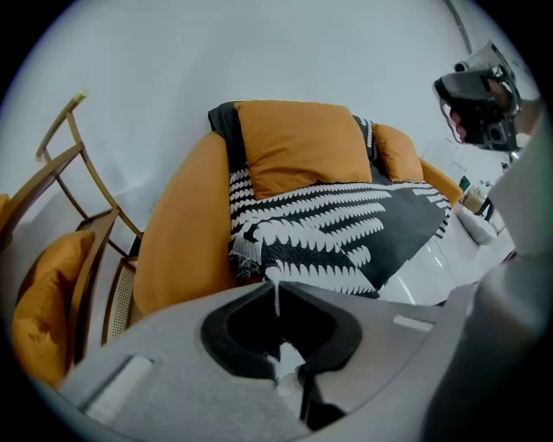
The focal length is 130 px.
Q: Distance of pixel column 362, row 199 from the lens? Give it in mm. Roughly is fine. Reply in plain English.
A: In this image, the depth of pixel column 362, row 199 is roughly 394 mm.
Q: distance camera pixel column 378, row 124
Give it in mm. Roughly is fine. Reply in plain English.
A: Pixel column 378, row 124 has a depth from the camera of 562 mm.
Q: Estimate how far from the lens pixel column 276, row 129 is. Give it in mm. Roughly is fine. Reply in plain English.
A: The camera is separated from pixel column 276, row 129 by 385 mm.
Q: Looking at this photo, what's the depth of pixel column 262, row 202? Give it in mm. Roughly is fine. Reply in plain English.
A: The camera is separated from pixel column 262, row 202 by 390 mm.
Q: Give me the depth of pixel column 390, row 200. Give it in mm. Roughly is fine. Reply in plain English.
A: Judging by eye, pixel column 390, row 200 is 411 mm from the camera.
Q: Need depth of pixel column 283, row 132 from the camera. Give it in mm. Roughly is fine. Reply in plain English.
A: In this image, the depth of pixel column 283, row 132 is roughly 386 mm.
